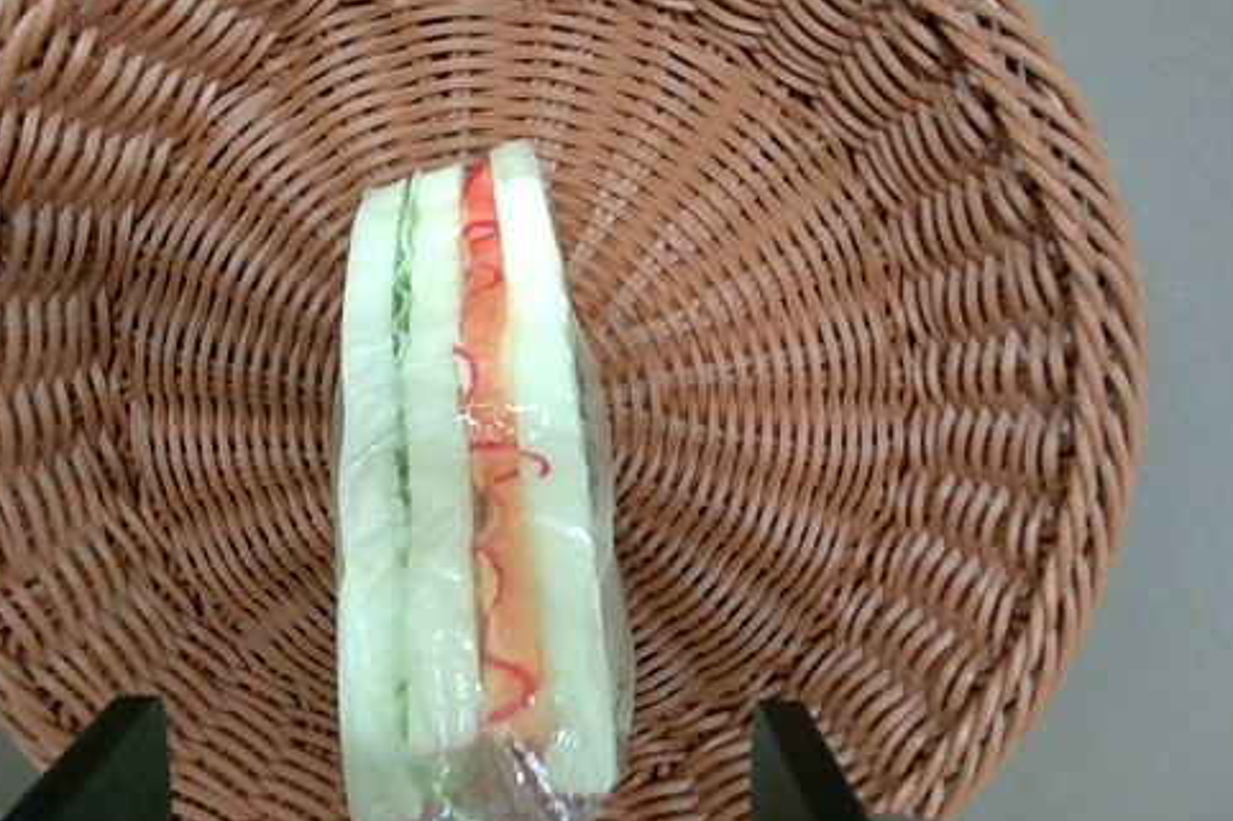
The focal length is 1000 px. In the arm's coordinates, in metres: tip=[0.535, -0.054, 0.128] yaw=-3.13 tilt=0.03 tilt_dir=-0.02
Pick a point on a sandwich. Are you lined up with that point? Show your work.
Sandwich: pixel (474, 538)
Spot straight below the gripper: (471, 699)
Error right in the image: about -0.001 m
Error up in the image: about 0.023 m
Image right, in the arm's axes = (cos(yaw), sin(yaw)) = (cos(-3.13), sin(-3.13)) = (-1.000, -0.012)
Image up, in the arm's axes = (-sin(yaw), cos(yaw)) = (0.012, -1.000)
Move = error right * image right + error up * image up = -0.001 * (-1.000, -0.012) + 0.023 * (0.012, -1.000) = (0.001, -0.023) m
Target = tip + move = (0.535, -0.054) + (0.001, -0.023) = (0.536, -0.077) m
Length of the move = sqrt(0.001^2 + (-0.023)^2) = 0.023 m
Lined up (within 0.02 m)? 0.023 >= 0.02, so no
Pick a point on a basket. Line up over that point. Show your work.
Basket: pixel (865, 359)
Spot straight below the gripper: (471, 699)
Error right in the image: about 0.096 m
Error up in the image: about 0.045 m
Image right, in the arm's axes = (cos(yaw), sin(yaw)) = (cos(-3.13), sin(-3.13)) = (-1.000, -0.012)
Image up, in the arm's axes = (-sin(yaw), cos(yaw)) = (0.012, -1.000)
Move = error right * image right + error up * image up = 0.096 * (-1.000, -0.012) + 0.045 * (0.012, -1.000) = (-0.095, -0.046) m
Target = tip + move = (0.535, -0.054) + (-0.095, -0.046) = (0.440, -0.100) m
Length of the move = sqrt((-0.095)^2 + (-0.046)^2) = 0.106 m
Lined up before the move (within 0.02 m)? 0.106 >= 0.02, so no
